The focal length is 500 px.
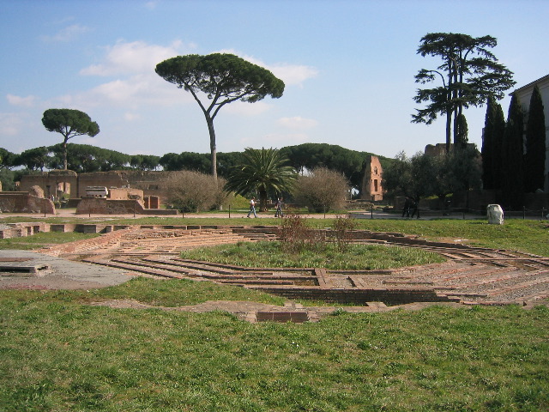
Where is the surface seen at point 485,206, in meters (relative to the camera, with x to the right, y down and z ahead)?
(12.15, 0.02, 28.94)

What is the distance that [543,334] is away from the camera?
17.8 feet

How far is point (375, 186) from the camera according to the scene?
52688 millimetres

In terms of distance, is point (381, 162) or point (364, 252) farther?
point (381, 162)

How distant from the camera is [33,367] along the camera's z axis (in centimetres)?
405

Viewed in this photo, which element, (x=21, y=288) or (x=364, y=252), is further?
(x=364, y=252)

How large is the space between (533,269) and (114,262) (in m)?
9.14

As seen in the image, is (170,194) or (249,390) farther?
(170,194)

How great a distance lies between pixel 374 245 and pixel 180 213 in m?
19.7

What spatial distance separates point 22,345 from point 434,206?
32469 millimetres

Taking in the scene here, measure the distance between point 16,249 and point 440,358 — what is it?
1160 cm

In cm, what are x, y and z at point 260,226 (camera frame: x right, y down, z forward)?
(-57, 81, 2031)

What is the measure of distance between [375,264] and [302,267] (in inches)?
63.4

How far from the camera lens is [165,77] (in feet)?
130

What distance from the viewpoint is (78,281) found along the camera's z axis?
27.6 feet

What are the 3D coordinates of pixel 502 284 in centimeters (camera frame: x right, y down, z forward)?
(419, 144, 927)

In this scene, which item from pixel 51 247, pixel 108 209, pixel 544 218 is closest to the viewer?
pixel 51 247

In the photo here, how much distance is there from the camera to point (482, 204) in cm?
2991

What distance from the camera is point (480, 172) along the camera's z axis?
103 ft

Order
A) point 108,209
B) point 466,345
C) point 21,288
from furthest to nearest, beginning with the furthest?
1. point 108,209
2. point 21,288
3. point 466,345

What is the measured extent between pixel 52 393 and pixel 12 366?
588 mm

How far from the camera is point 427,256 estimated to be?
41.7ft

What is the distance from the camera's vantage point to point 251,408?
3.57m
